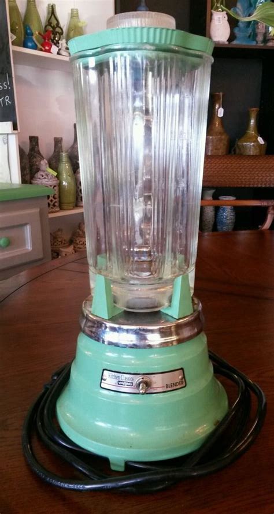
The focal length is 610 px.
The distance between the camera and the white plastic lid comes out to 53.7 cm.
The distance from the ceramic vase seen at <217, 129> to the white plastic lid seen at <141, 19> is 185.7 cm.
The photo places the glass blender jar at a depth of 58.3 cm.
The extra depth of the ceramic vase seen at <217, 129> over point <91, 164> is 175.1 cm.
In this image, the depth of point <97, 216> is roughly 61.7 cm.
